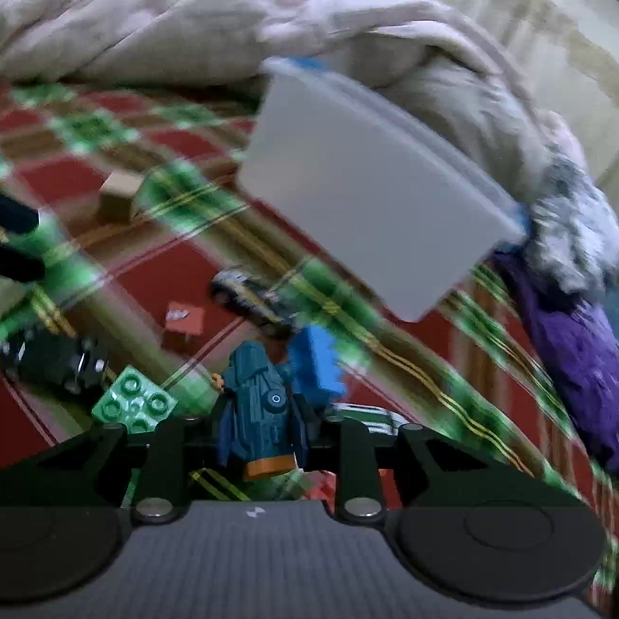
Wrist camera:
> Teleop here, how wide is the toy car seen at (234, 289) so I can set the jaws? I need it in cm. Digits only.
2.4
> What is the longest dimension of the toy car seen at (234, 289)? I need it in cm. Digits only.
6.3
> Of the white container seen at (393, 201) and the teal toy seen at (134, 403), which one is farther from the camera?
white container
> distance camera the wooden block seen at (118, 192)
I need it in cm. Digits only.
24.1
